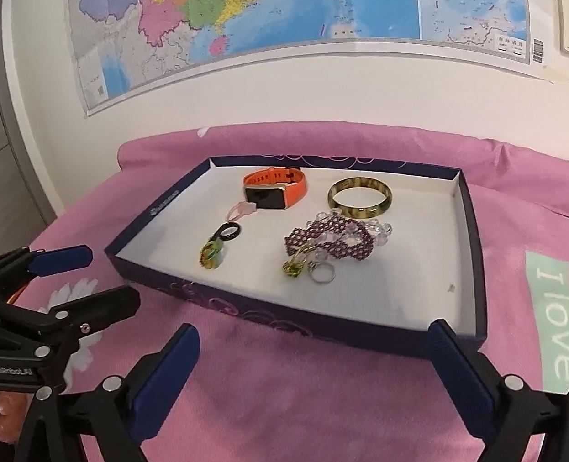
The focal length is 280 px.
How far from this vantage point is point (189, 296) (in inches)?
7.49

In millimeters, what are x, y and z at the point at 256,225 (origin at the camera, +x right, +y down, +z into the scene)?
(-26, -5, 260)

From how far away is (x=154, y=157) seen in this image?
1.657 feet

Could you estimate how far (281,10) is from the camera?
0.281m

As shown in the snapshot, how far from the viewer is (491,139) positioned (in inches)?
10.25

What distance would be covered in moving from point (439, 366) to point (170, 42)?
53.5cm

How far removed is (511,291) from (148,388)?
22.0 cm

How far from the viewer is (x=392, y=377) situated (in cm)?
12.9

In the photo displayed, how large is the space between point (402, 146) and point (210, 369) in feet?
1.001

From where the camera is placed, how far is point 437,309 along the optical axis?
0.512 ft

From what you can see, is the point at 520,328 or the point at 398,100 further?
the point at 398,100

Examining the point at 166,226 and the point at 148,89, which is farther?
the point at 148,89

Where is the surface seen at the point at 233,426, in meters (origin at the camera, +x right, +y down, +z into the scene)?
(-0.030, 0.104, 0.122)

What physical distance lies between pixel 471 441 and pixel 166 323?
0.210 m

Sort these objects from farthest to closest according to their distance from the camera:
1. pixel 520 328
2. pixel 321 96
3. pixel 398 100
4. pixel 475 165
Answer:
pixel 321 96 > pixel 398 100 > pixel 475 165 > pixel 520 328

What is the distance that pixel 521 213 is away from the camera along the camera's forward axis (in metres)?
0.201

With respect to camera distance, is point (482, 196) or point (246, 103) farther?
point (246, 103)

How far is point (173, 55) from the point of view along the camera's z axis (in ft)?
1.263

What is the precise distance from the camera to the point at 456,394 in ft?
0.222

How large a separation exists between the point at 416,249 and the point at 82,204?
537 millimetres

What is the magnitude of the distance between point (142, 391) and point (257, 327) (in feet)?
0.373

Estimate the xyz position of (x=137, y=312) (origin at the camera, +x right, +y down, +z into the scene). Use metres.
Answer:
(-0.121, 0.064, 0.200)

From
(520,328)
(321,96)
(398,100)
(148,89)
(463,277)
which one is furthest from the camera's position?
(148,89)
